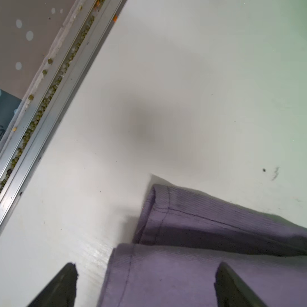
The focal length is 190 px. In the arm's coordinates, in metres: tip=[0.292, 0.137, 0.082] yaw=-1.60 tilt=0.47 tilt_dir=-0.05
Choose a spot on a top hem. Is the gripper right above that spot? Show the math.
Top hem: pixel (118, 278)
Where the gripper would land: (141, 225)
Offset right in the image ≈ -0.017 m
Offset up in the image ≈ -0.029 m
Image right, in the arm's axes = (cos(yaw), sin(yaw)) = (cos(-1.60), sin(-1.60)) = (-0.029, -1.000)
Image up, in the arm's axes = (-sin(yaw), cos(yaw)) = (1.000, -0.029)
Move = offset right * image right + offset up * image up = -0.017 * (-0.029, -1.000) + (-0.029) * (1.000, -0.029) = (-0.029, 0.018) m
Target = tip + move = (0.292, 0.137) + (-0.029, 0.018) = (0.263, 0.155) m
Length of the move = sqrt((-0.029)^2 + 0.018^2) = 0.034 m
Lined up (within 0.02 m)? 0.034 >= 0.02, so no
